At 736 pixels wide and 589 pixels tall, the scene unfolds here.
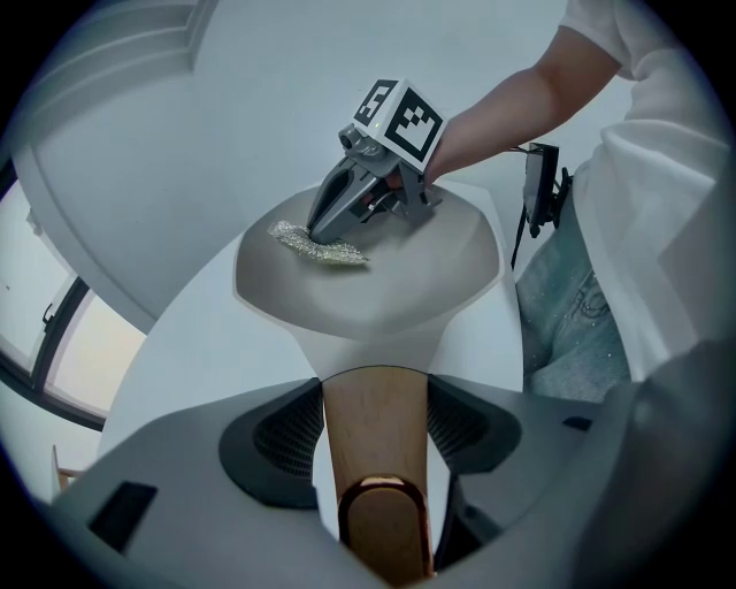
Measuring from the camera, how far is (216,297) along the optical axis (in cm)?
27.1

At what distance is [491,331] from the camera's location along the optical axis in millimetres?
191

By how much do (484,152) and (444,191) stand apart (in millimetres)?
83

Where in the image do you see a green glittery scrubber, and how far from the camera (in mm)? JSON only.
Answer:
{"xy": [316, 249], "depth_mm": 192}

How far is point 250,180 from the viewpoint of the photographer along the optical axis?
0.80 metres

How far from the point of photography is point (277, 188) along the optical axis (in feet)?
2.65

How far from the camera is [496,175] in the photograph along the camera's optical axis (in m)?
0.45

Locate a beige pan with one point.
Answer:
(396,283)

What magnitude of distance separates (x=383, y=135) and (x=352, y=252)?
5.12 inches

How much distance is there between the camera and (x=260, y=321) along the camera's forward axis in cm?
23.7

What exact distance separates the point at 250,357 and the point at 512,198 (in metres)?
0.85

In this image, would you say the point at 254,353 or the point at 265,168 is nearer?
the point at 254,353

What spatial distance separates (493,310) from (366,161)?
0.793ft

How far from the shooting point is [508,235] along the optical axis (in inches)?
23.19

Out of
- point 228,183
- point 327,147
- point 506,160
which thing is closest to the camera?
point 506,160

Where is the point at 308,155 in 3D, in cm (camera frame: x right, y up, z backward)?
(-27.4, 61.3, -63.2)

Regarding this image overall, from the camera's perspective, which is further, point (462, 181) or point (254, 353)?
point (462, 181)

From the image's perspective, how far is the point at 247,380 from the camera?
0.19 meters

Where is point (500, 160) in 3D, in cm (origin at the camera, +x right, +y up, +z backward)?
(42.6, 43.5, -40.5)
